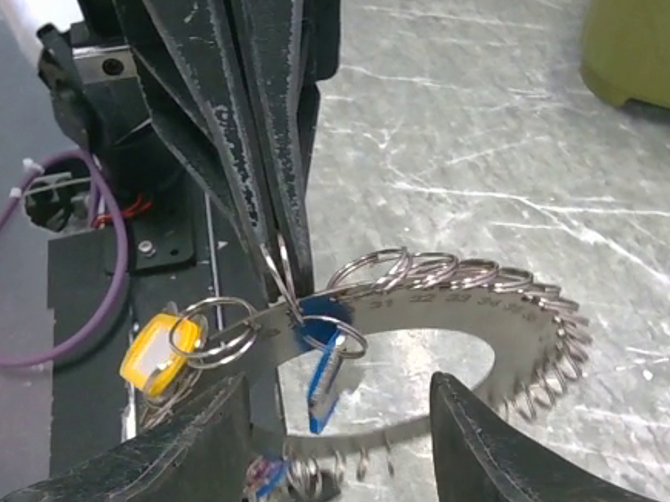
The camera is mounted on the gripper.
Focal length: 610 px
[INFO] the yellow tag at [151, 367] side relative to gripper (left/right): left
